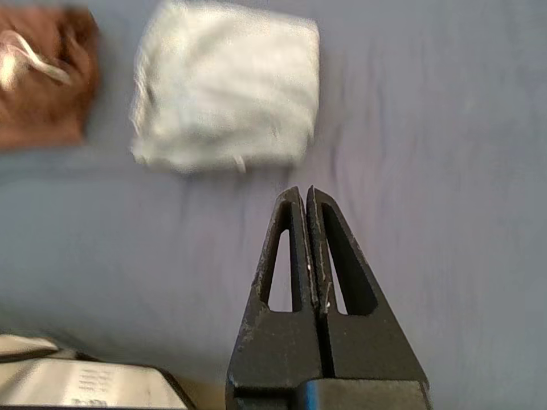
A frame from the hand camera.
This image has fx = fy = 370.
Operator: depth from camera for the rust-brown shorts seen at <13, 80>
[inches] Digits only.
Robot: 20.0
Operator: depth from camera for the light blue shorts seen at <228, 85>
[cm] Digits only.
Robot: 51.2
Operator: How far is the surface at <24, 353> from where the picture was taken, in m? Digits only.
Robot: 0.995
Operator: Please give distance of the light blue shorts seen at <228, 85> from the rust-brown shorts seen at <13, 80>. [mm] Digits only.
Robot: 301
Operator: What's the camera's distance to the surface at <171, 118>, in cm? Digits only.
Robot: 49.4
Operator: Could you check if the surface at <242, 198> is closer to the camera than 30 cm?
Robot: no
